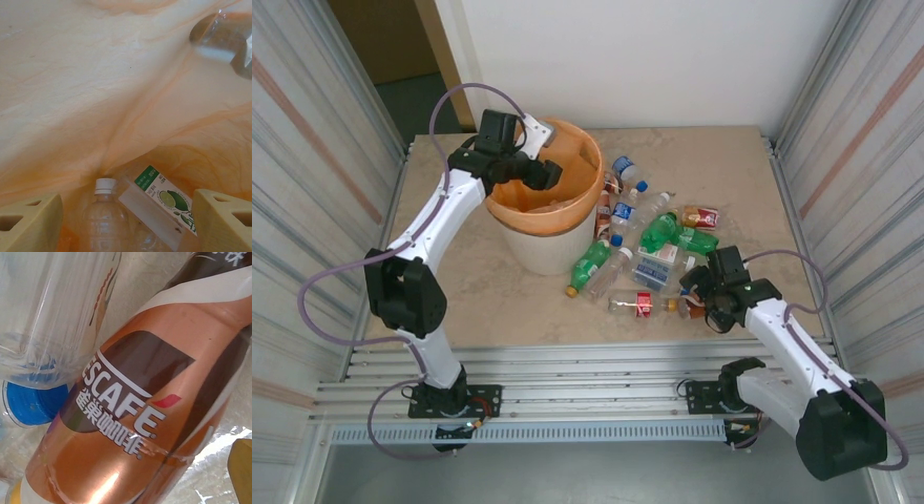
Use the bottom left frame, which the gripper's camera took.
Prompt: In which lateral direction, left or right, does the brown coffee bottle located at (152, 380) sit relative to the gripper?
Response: Right

